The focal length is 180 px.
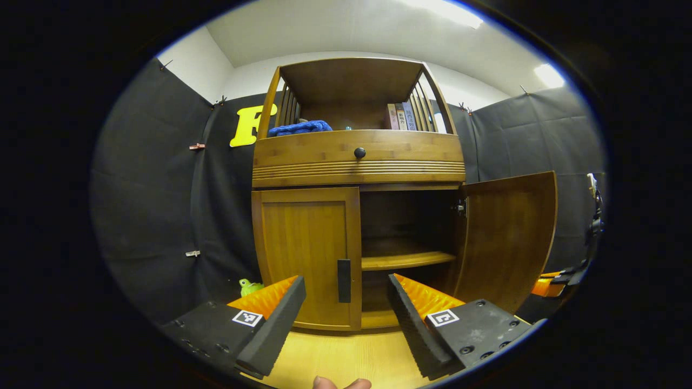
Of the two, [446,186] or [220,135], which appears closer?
[446,186]

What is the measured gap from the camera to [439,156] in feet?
1.276

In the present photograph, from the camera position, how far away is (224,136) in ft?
2.751

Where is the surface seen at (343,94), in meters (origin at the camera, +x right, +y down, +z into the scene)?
(-0.011, -0.590, 0.739)

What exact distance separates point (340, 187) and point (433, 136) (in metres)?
0.295

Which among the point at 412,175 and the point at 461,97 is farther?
the point at 461,97

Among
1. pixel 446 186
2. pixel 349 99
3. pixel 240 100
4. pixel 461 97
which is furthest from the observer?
pixel 461 97

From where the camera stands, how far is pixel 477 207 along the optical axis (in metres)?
0.310

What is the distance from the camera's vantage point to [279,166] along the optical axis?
1.360 feet

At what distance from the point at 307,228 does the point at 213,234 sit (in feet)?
2.715

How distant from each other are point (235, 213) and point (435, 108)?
4.786 ft

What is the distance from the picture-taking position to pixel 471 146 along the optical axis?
968 mm

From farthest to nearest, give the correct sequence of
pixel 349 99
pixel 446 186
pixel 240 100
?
pixel 240 100, pixel 349 99, pixel 446 186

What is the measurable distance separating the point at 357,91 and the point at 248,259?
1208 millimetres

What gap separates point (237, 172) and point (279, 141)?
61.4 cm

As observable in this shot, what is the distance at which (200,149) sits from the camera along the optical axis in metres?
0.783

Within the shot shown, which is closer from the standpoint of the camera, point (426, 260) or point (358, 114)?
point (426, 260)

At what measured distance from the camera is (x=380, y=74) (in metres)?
0.561

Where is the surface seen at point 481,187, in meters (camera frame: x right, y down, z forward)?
(0.308, -0.024, 0.302)

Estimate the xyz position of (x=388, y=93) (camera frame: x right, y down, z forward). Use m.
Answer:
(0.220, -0.591, 0.702)

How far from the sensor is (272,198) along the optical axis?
411mm

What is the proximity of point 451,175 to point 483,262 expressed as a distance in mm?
260

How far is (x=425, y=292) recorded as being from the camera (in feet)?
0.331
